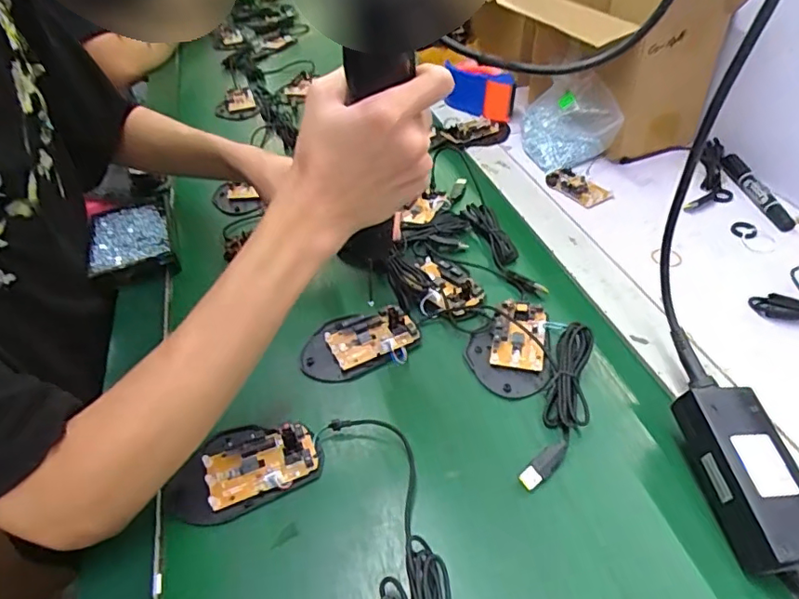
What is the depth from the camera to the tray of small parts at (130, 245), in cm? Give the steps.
Opposite edges: (90, 249), (168, 227)
Physical size parallel to the image plane ≈ 9.9 cm
Apparent size = √((168 - 90)² + (249 - 227)²) = 81 px
Focal length ≈ 540 px
Depth = focal length × physical size / apparent size = 540 × 9.9 / 81 = 66.0 cm
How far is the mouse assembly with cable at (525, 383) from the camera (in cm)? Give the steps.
Opposite edges: (529, 303), (529, 491)
Physical size parallel to the image plane ≈ 15.8 cm
Apparent size = 491 - 303 = 188 px
Depth = focal length × physical size / apparent size = 540 × 15.8 / 188 = 45.4 cm
